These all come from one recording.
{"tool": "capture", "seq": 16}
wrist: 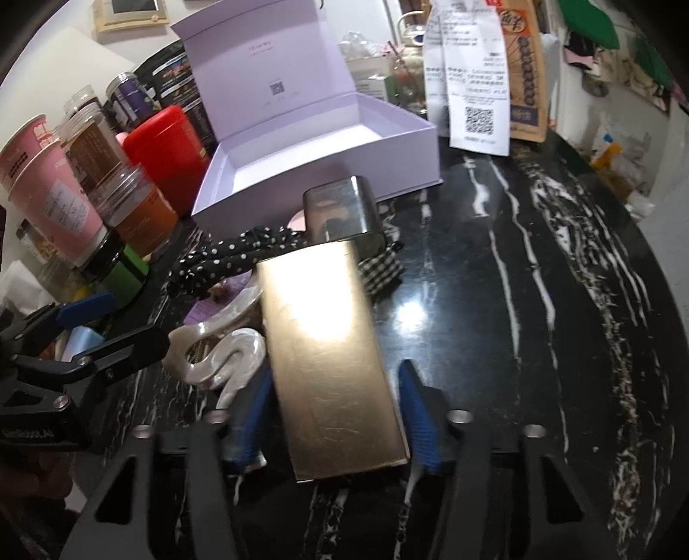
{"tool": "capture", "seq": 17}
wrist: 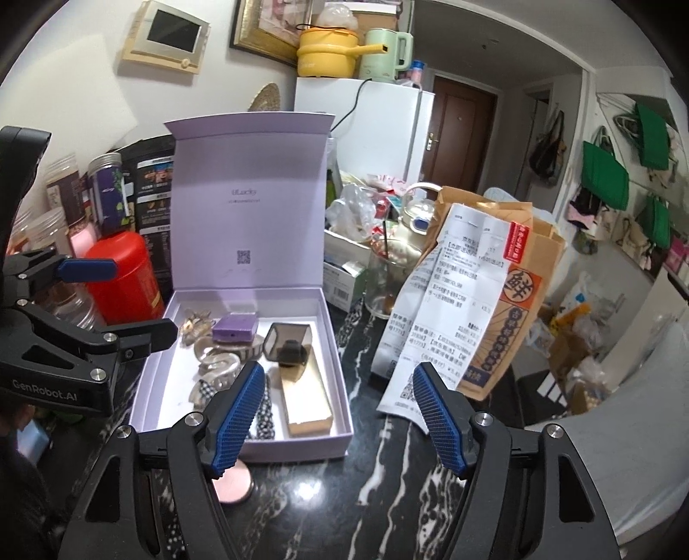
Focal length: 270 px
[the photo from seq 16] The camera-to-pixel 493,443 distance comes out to 6.4 centimeters.
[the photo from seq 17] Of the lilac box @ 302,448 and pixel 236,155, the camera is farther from pixel 236,155.
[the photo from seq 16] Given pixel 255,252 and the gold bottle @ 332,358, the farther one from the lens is pixel 255,252.
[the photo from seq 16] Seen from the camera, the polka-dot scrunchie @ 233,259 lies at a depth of 14.5 centimeters.
